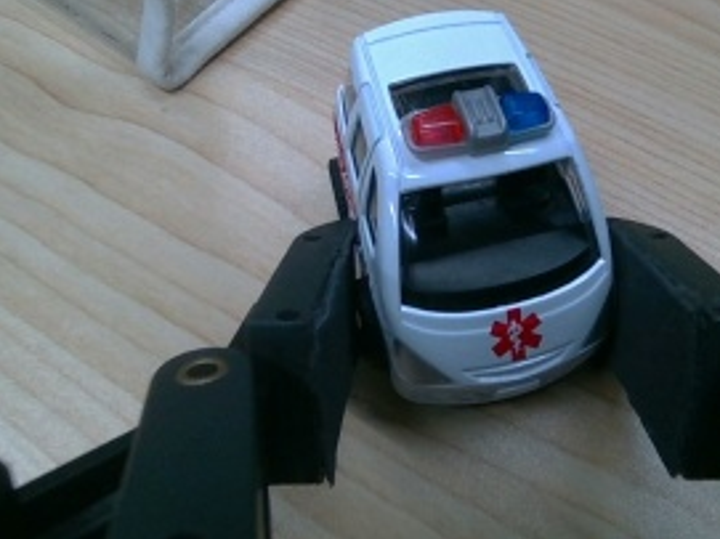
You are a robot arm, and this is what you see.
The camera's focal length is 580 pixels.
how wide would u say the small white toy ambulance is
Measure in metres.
0.034
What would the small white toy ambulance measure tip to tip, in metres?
0.060
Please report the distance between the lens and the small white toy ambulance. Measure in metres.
0.086
